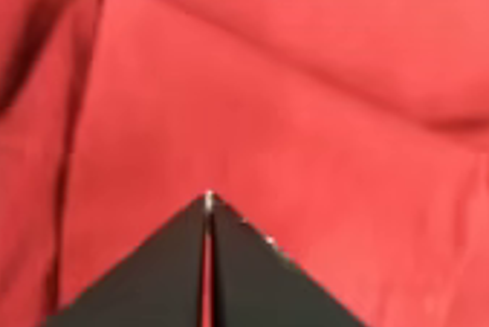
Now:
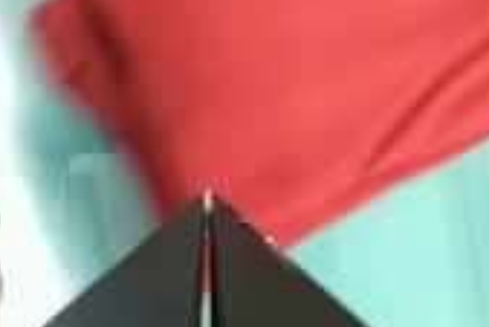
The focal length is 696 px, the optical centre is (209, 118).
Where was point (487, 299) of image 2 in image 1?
out of view
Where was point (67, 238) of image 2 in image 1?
out of view
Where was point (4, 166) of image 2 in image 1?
out of view
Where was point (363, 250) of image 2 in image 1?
out of view
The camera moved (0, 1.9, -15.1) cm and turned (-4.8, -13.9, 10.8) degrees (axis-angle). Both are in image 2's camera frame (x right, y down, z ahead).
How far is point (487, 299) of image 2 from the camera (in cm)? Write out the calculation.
Match in image 1: out of view, so can't triangulate
Estimated depth ≈ 47.0 cm
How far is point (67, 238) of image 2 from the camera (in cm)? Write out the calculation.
Match in image 1: out of view, so can't triangulate
Estimated depth ≈ 37.4 cm
